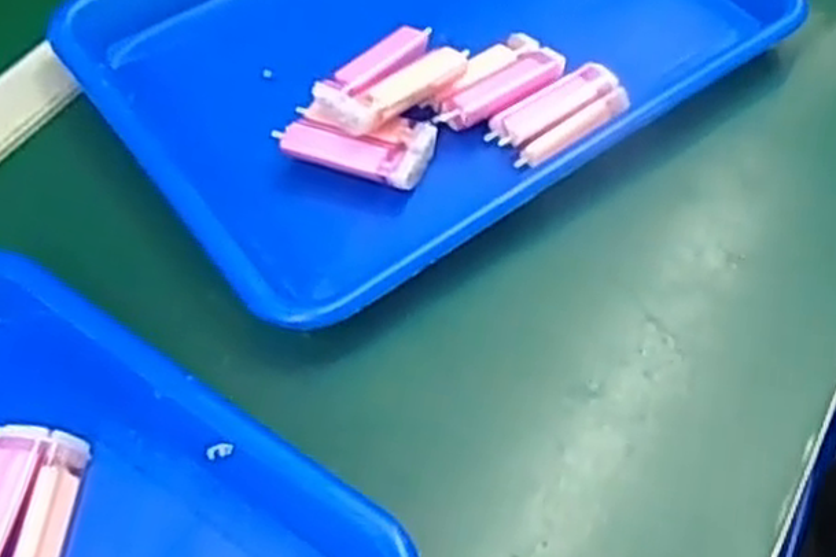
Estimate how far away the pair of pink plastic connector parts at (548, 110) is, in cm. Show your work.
Edges: (500, 145), (618, 76)
True size ≈ 6.7 cm
Size in the image = √((618 − 500)² + (145 − 76)²) = 137 px
Focal length ≈ 1000 px
Distance = focal length × true size / size in the image = 1000 × 6.7 / 137 = 48.9 cm
